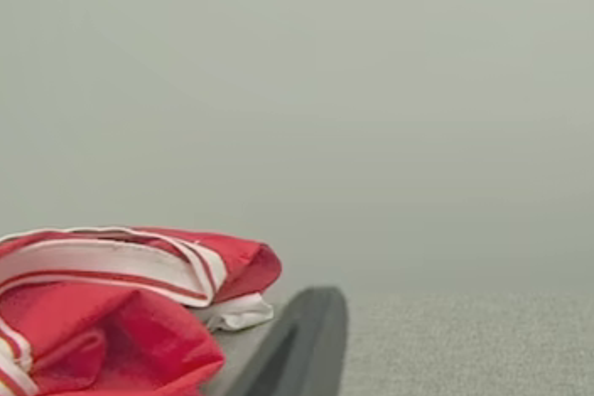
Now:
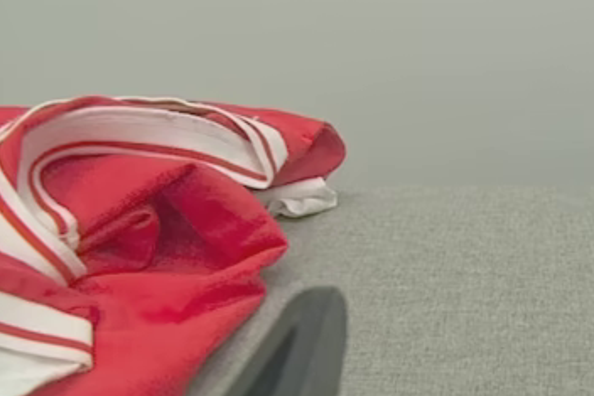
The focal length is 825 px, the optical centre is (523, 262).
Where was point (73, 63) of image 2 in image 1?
[23, 180]
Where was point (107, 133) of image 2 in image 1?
[58, 263]
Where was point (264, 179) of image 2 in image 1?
[204, 298]
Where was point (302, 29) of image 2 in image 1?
[245, 146]
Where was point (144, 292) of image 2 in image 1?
out of view
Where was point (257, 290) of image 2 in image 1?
out of view
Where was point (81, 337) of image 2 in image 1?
out of view
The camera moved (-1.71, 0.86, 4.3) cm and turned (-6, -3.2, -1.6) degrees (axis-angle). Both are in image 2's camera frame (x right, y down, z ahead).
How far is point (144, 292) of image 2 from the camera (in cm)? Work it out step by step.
Same point in image 1: out of view, so can't triangulate
Depth ~ 29.6 cm
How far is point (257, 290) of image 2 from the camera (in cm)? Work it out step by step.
Same point in image 1: out of view, so can't triangulate
Depth ~ 31.6 cm
